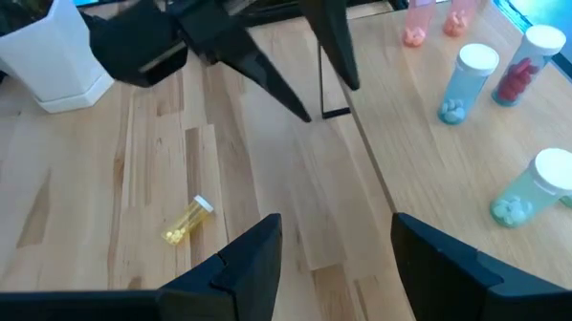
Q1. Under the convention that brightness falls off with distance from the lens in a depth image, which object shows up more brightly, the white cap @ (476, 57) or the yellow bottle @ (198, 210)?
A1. The white cap

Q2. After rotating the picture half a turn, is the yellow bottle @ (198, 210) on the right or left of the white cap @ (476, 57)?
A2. Right

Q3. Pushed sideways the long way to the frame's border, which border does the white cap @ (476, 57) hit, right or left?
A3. Left

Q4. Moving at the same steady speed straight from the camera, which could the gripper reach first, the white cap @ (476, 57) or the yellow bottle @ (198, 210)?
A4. The white cap

